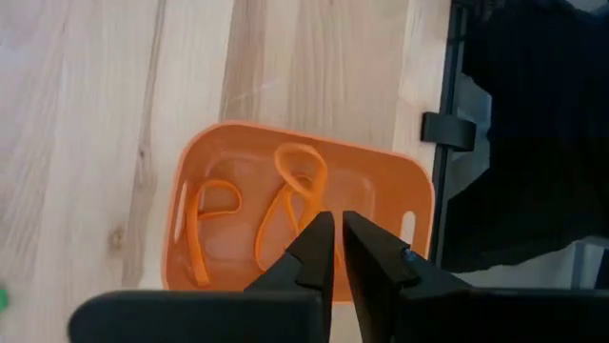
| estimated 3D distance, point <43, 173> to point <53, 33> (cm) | 8.3 |
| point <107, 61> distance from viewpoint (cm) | 18.8 |
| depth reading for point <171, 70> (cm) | 20.0 |
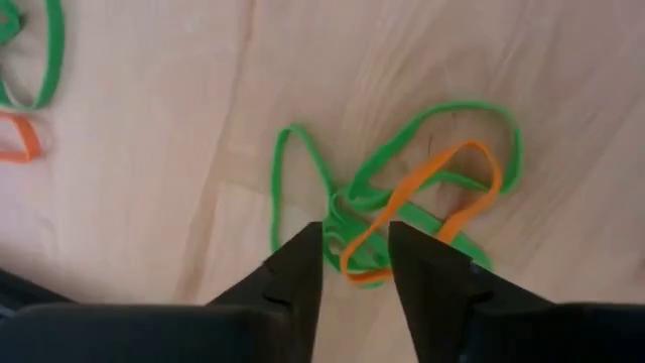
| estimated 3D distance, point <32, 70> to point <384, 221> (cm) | 17.8 |
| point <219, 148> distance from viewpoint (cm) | 14.7 |
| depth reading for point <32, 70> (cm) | 15.3 |
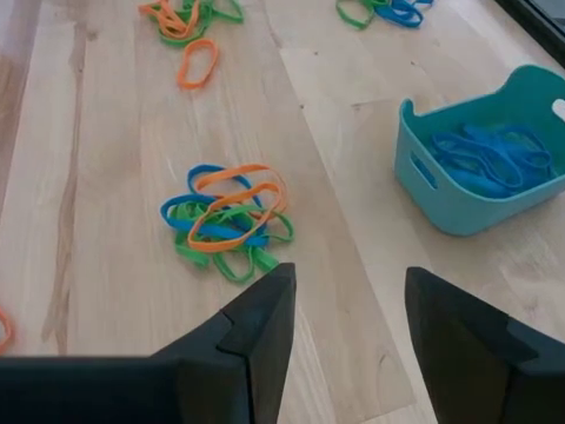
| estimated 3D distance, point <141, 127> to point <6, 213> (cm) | 11.5 |
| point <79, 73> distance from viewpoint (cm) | 37.4 |
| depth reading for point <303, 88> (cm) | 36.4 |
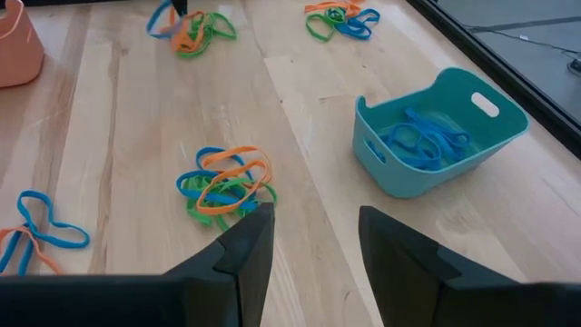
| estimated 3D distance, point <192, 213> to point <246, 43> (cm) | 28.1 |
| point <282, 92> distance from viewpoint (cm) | 36.7 |
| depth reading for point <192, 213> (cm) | 25.3 |
